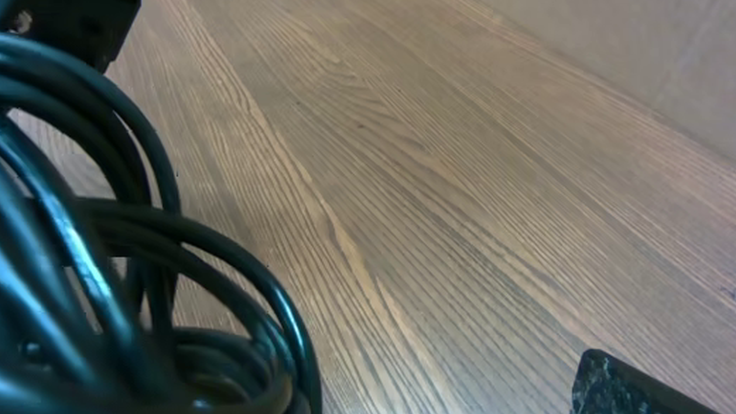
Find the distance between the spot at (413, 324) and the camera. No need to be exact.
339 mm
How far does the spot at (579, 146) lie from the point of view of this shot? No need to be exact.
472 mm
Which is farther out, the spot at (675, 303) or the spot at (393, 14)?
the spot at (393, 14)
What distance is there between the spot at (413, 324) and the spot at (393, 14)? No need to be exact.
478 mm
Is the spot at (595, 339) nearer to the camera than the spot at (461, 109), or the other way round?
the spot at (595, 339)
